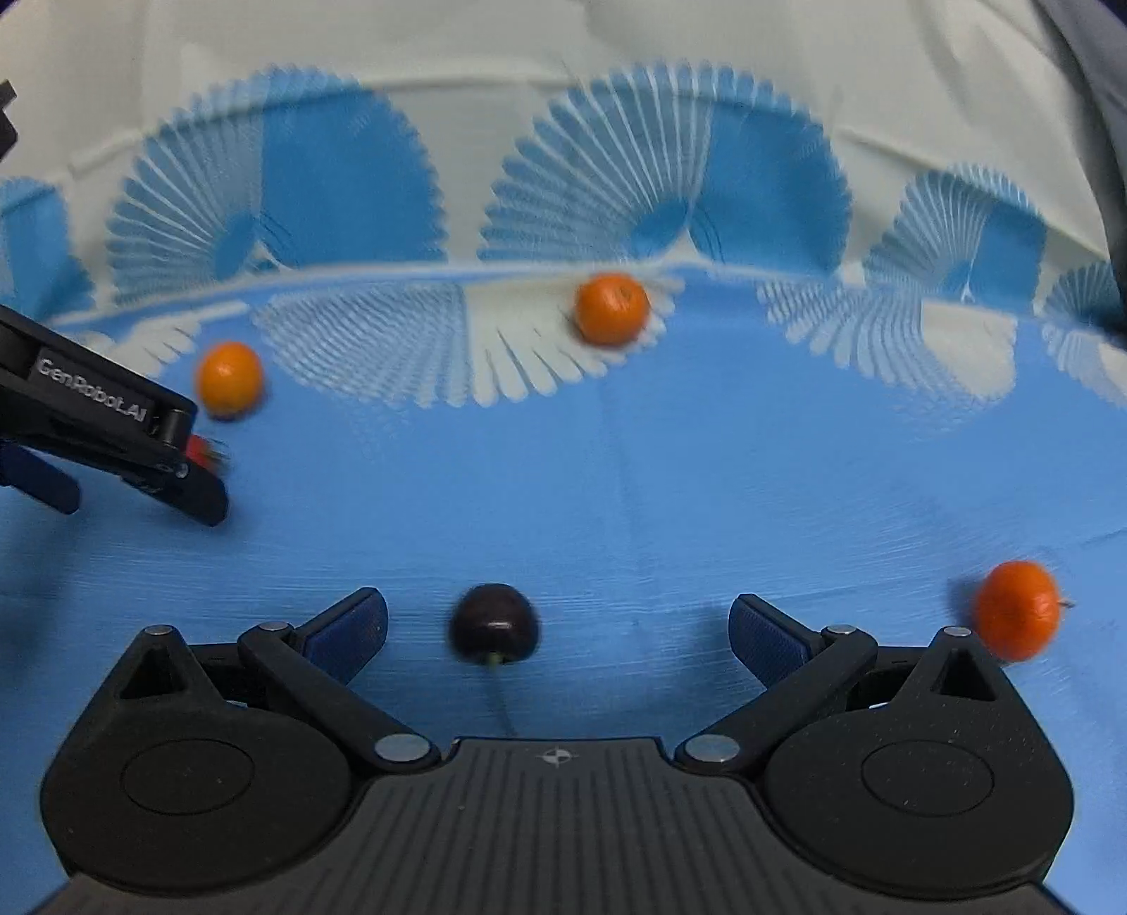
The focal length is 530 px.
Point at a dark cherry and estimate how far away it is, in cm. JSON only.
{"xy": [495, 623], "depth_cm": 14.1}
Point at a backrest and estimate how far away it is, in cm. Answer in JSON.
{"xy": [494, 85], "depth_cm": 26.5}
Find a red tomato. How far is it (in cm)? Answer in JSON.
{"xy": [205, 451], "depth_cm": 18.8}
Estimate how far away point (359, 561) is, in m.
0.175
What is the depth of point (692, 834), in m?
0.042
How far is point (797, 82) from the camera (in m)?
0.263
